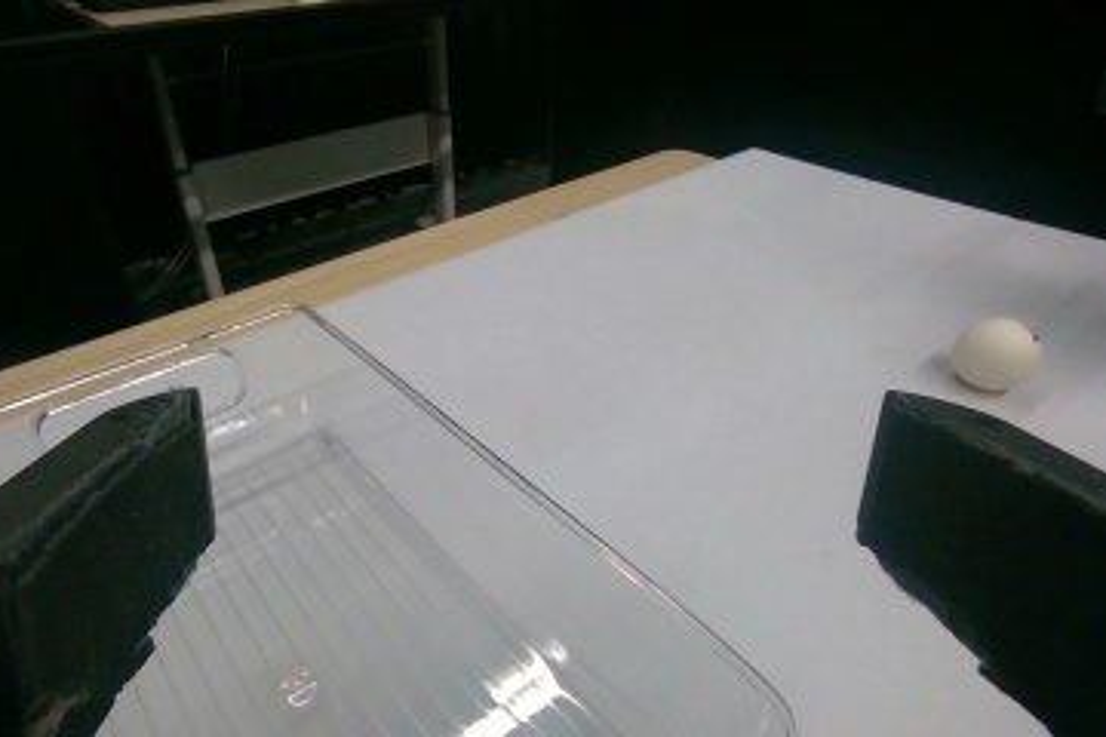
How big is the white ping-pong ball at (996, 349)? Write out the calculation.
Real size ≈ 4.1 cm
Endpoints: (996, 317), (996, 391)
Apparent size = 391 - 317 = 74 px
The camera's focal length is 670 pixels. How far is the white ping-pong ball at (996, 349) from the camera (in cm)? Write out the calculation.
Distance = focal length * real size / apparent size = 670 * 4.1 / 74 = 37.1 cm
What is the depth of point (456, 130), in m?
2.66
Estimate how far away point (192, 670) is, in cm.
25.2
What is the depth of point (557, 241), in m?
0.55
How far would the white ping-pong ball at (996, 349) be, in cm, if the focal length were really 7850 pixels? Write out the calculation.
Distance = focal length * real size / apparent size = 7850 * 4.1 / 74 = 434.9 cm
